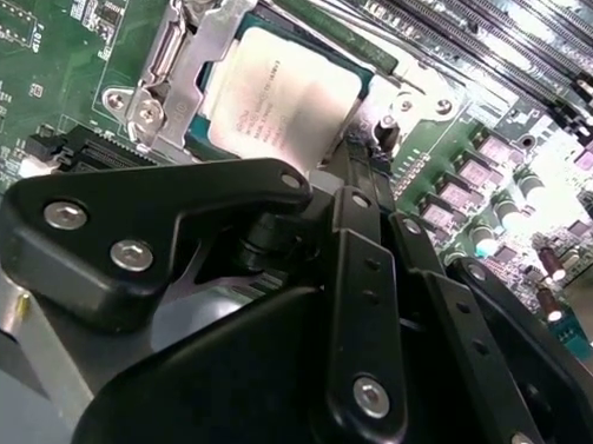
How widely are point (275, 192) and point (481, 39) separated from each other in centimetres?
8.2

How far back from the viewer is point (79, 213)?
0.075 m

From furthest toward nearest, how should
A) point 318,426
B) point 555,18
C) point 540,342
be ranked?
point 555,18, point 540,342, point 318,426

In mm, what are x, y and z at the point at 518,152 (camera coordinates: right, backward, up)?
(75, -153, 23)

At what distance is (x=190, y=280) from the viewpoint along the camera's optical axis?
9.7cm

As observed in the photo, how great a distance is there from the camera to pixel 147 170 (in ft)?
0.300

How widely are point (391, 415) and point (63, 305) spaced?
5.0 centimetres

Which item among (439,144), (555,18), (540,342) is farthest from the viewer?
(439,144)

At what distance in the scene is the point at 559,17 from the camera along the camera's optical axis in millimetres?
126

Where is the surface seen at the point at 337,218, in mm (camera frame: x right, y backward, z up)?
(9, -106, 1)

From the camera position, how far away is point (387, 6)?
13.1 cm

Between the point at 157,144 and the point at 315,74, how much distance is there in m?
0.061

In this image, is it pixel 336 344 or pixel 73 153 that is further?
pixel 73 153

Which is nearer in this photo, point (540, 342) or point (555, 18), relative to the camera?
point (540, 342)

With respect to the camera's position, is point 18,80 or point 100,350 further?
point 18,80

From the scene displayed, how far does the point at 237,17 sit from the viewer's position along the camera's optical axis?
13.2cm

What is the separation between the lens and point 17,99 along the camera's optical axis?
0.163m

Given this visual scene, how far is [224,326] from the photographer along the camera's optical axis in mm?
73

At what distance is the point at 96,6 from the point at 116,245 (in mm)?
103

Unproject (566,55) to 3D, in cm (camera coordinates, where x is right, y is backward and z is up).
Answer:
(8.1, -13.2, 5.0)

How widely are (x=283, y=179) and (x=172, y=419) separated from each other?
0.065 m

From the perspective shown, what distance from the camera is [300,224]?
0.109 m

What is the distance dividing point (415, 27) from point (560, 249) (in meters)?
0.104
